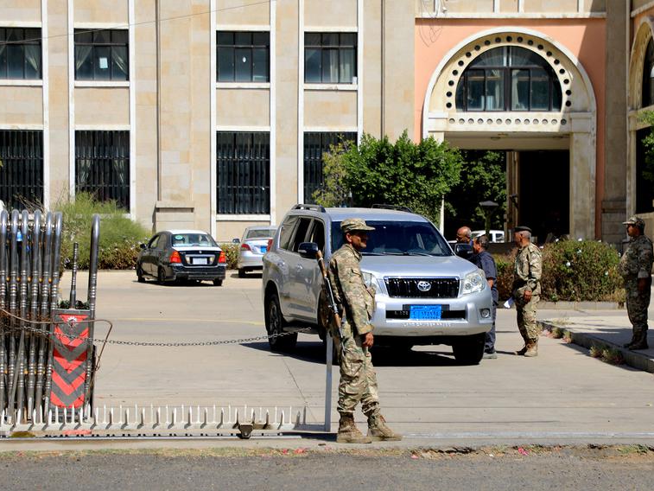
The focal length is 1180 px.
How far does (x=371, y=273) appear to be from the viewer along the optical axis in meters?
14.7

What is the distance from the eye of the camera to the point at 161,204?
4345 centimetres

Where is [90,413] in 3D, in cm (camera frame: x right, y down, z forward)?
(-205, 145, 1012)

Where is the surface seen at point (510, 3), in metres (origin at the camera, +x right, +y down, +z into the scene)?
(6.89, -9.12, 44.37)

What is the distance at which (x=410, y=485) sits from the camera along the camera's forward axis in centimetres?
802

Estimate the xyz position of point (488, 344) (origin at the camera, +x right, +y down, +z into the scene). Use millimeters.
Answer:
(2274, 1393, 16596)

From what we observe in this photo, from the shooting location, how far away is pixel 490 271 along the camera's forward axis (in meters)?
16.7

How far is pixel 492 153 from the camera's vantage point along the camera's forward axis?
242 ft

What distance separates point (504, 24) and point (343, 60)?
6181 mm

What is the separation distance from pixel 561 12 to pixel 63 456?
38.5 metres

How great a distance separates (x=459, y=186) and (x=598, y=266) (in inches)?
1936

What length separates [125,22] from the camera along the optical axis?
4373 cm

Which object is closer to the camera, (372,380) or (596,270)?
(372,380)

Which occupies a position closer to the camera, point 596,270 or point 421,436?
point 421,436

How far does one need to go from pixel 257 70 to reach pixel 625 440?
35872mm

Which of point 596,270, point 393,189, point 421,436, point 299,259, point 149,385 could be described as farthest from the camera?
point 393,189

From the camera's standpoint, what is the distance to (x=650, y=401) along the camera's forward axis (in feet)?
40.6

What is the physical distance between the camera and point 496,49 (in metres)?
44.4

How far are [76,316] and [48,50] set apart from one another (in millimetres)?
35481

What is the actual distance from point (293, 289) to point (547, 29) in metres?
30.5

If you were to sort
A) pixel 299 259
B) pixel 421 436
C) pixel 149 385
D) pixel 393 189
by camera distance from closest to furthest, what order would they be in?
pixel 421 436
pixel 149 385
pixel 299 259
pixel 393 189

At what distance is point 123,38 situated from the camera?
4389cm
